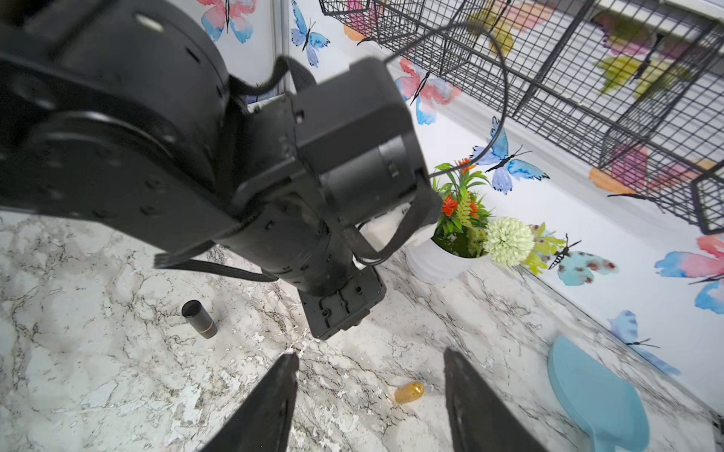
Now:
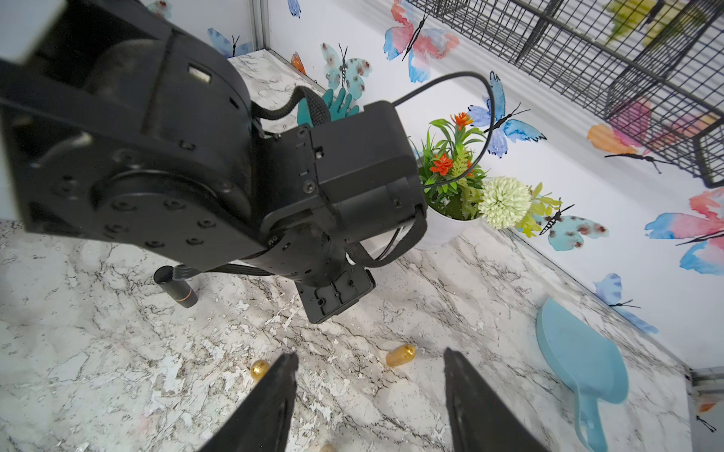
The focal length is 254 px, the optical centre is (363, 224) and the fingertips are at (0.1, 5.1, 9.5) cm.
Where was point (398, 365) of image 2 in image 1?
[407, 402]
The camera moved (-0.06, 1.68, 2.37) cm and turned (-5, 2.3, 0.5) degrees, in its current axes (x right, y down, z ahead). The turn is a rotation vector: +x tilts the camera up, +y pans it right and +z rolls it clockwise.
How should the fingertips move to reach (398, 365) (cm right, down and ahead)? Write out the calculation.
Same point in image 1: (407, 402)
Lens distortion: small
Without the rotation = (407, 402) rotated by (5, -2.3, -0.5) degrees = (396, 370)
Parallax in y = 370 - 365 = 5 px, too small to triangulate
Estimated depth ≈ 31.8 cm
Right of the camera ≈ 4.4 cm
Down from the camera ≈ 16.5 cm
Offset = (right, down, depth) - fingertips = (4.4, 16.5, 31.8) - (0.1, 5.1, 9.5) = (4.3, 11.4, 22.3) cm
Is that point where the fingertips would close? no
